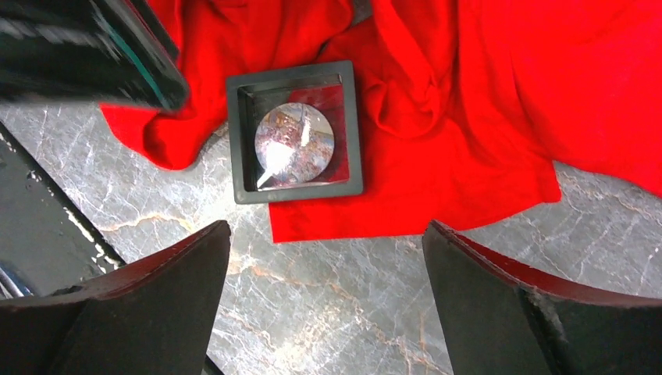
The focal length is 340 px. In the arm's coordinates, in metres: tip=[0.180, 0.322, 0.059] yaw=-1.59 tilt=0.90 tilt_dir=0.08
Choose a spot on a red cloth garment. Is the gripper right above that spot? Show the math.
Red cloth garment: pixel (237, 37)
Spot straight below the gripper: (336, 218)
Error right in the image ≈ -0.052 m
Error up in the image ≈ 0.099 m
Image right, in the arm's axes = (cos(yaw), sin(yaw)) = (cos(-1.59), sin(-1.59)) = (-0.019, -1.000)
Image up, in the arm's axes = (-sin(yaw), cos(yaw)) = (1.000, -0.019)
Move = error right · image right + error up · image up = -0.052 · (-0.019, -1.000) + 0.099 · (1.000, -0.019) = (0.100, 0.050) m
Target = tip + move = (0.180, 0.322) + (0.100, 0.050) = (0.280, 0.372) m
Length of the move = √(0.100² + 0.050²) = 0.112 m
Lined up (within 0.02 m)? 0.112 ≥ 0.02, so no
